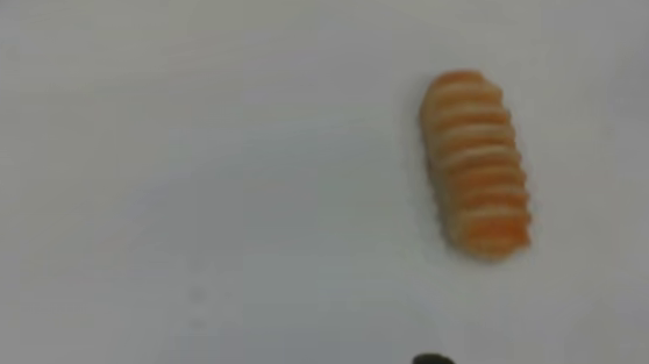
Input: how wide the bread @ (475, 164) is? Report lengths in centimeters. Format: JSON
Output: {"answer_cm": 6.5}
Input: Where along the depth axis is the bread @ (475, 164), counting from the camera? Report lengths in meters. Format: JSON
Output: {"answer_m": 0.494}
